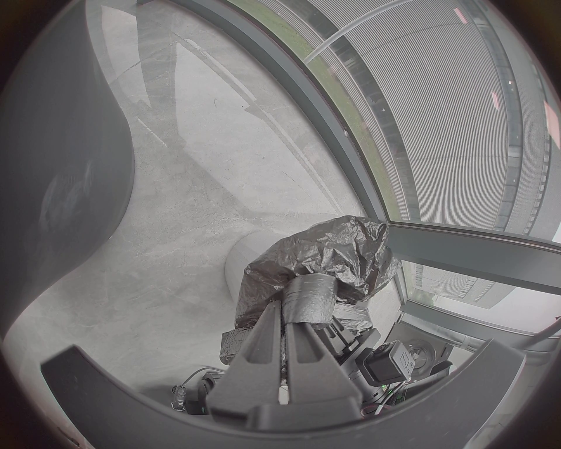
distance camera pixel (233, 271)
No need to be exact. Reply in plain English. It's 0.30 metres away.
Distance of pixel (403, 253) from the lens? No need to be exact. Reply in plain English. The camera is 0.54 metres from pixel (403, 253).
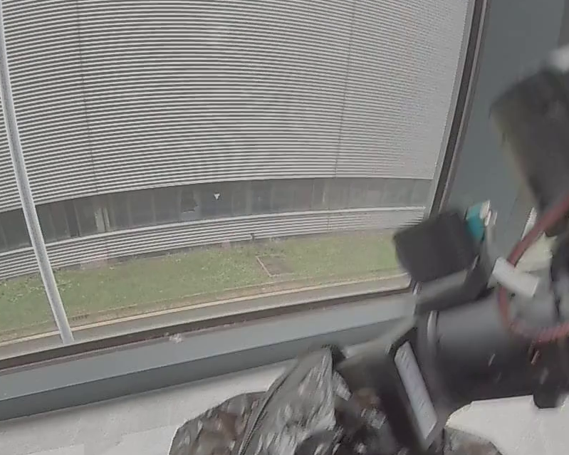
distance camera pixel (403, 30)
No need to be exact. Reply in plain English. It's 0.57 metres away.
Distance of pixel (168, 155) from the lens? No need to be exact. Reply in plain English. The camera is 0.50 metres from pixel (168, 155).
